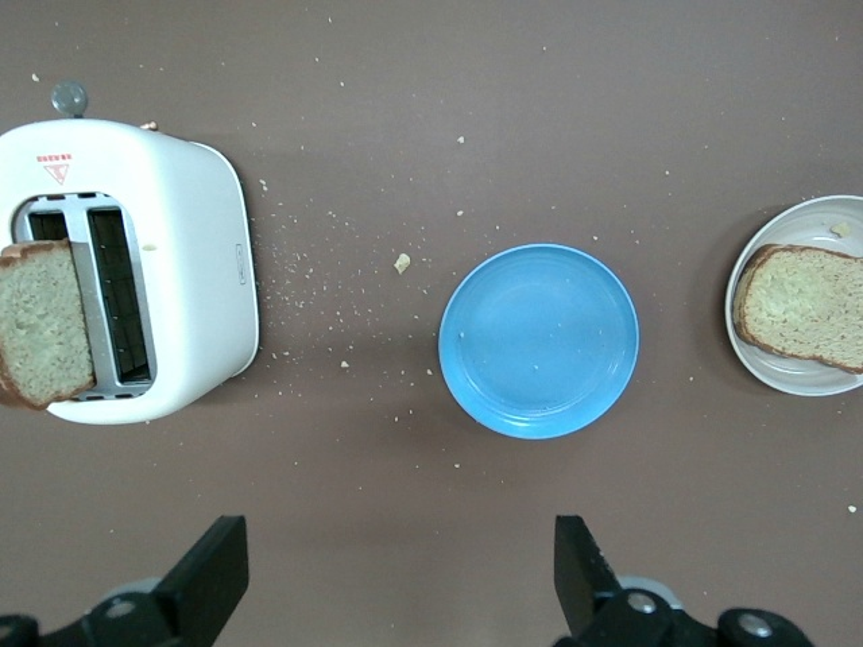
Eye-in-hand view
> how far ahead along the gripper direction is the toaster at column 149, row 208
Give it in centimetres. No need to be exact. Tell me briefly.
About 21 cm.
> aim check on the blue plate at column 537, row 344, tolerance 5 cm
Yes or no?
no
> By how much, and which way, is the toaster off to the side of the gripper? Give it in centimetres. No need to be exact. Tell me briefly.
Close to 19 cm left.
